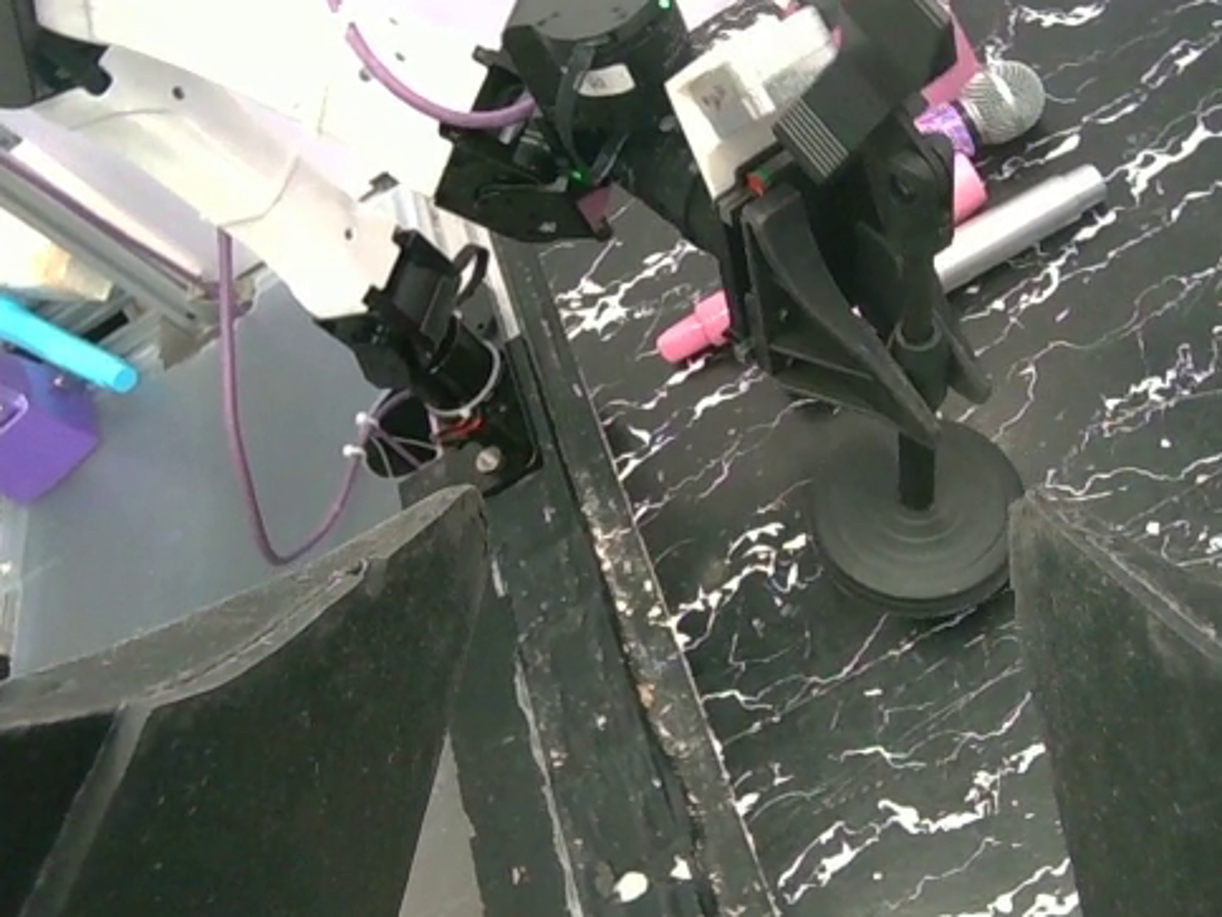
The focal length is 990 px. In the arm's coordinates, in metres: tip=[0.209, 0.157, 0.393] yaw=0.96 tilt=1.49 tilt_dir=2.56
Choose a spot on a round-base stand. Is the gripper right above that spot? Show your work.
Round-base stand: pixel (935, 559)
Where the gripper would land: (1059, 882)
Error right in the picture ≈ -0.029 m
Error up in the picture ≈ 0.139 m
Picture right, in the arm's axes = (cos(yaw), sin(yaw)) = (cos(0.96), sin(0.96)) = (0.574, 0.819)
Picture up, in the arm's axes = (-sin(yaw), cos(yaw)) = (-0.819, 0.574)
Move = error right · picture right + error up · picture up = -0.029 · (0.574, 0.819) + 0.139 · (-0.819, 0.574) = (-0.130, 0.056) m
Goal = tip + move = (0.209, 0.157) + (-0.130, 0.056) = (0.079, 0.213) m
Distance to move = √((-0.130)² + 0.056²) = 0.142 m
Lined up (within 0.02 m)? 0.142 ≥ 0.02, so no
